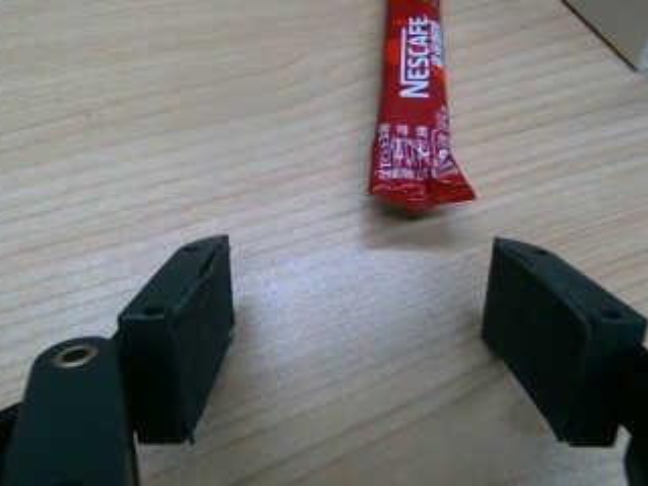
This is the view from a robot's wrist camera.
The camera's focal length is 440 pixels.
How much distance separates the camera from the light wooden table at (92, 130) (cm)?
Roughly 13.9 cm.
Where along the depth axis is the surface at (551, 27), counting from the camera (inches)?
Depth: 6.7 in.
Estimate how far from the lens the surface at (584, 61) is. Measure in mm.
I'd say 161 mm.
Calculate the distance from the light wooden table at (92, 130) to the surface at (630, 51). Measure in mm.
roughly 187 mm
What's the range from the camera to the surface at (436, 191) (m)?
0.115 m.
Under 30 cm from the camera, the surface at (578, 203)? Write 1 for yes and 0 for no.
1
